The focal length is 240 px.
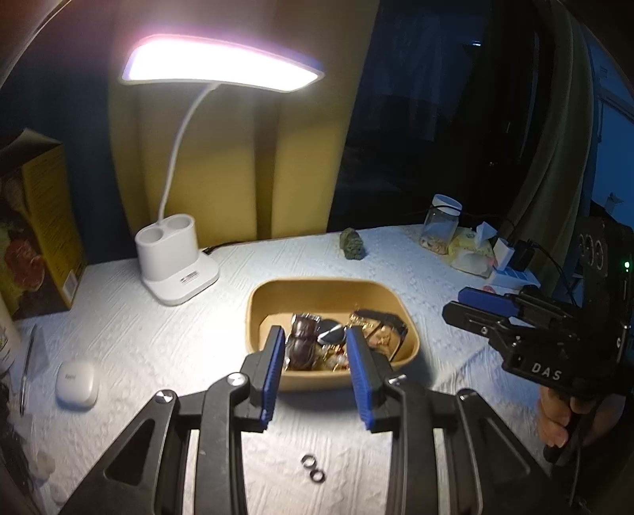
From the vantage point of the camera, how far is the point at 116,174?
26.2cm

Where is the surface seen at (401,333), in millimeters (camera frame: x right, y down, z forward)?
(80, 57, 207)

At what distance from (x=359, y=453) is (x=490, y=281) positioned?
43.4 centimetres

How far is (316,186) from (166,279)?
27.1 centimetres

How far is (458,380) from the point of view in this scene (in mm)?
240

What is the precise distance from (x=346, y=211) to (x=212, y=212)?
0.408 m

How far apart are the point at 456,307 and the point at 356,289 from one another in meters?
0.141

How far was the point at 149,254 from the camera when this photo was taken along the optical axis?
258 mm

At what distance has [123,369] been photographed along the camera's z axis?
0.185 meters

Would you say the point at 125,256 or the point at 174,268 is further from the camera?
the point at 125,256

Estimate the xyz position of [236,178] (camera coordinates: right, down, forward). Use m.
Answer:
(-0.116, -0.139, 0.336)

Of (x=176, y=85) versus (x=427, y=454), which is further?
(x=176, y=85)

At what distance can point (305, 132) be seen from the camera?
12.22 inches

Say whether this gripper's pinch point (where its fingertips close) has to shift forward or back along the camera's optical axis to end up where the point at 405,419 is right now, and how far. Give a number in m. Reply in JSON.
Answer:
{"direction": "back", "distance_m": 0.073}

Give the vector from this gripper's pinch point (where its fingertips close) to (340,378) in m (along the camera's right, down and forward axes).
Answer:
(0.023, 0.057, 0.060)

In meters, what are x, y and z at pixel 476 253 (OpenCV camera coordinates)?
(0.324, -0.033, 0.403)

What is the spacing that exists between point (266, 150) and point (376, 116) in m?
0.438

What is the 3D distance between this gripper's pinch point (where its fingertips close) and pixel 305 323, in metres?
0.073

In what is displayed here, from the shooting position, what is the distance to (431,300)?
0.355 m

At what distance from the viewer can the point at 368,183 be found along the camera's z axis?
68.8 cm

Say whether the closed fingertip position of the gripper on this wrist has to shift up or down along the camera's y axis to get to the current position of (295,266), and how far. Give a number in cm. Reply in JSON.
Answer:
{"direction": "up", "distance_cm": 4.2}

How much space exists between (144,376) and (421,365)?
1.021 feet

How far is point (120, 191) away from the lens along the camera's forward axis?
28.4 cm

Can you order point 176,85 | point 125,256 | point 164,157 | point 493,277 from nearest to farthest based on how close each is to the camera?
point 176,85 < point 164,157 < point 125,256 < point 493,277

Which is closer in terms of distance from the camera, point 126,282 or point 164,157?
point 164,157

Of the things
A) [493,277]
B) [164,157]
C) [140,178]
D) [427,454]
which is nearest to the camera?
[427,454]

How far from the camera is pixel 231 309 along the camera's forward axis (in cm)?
28.9
